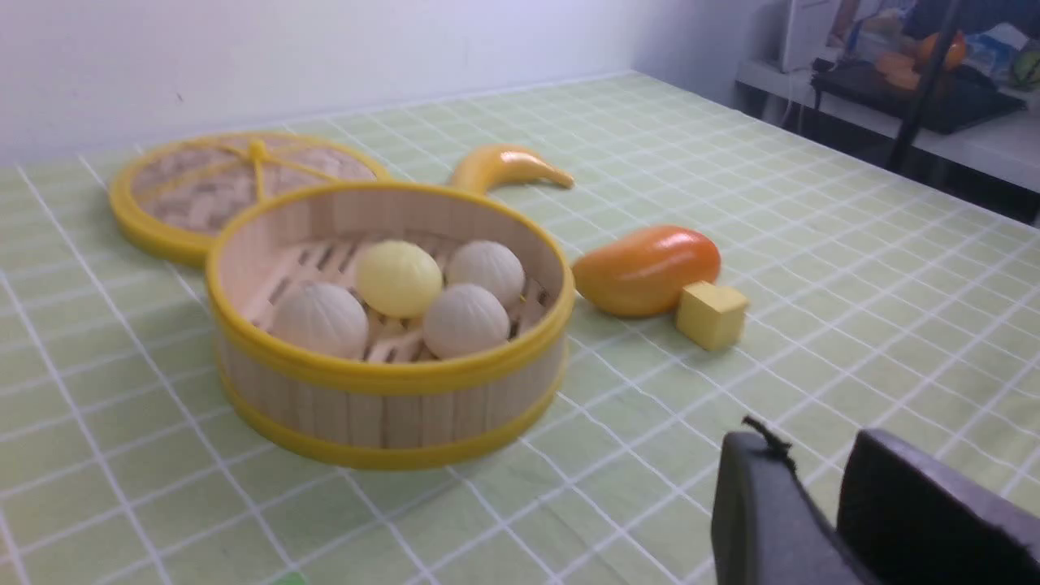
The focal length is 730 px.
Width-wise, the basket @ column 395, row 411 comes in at 19.0 centimetres.
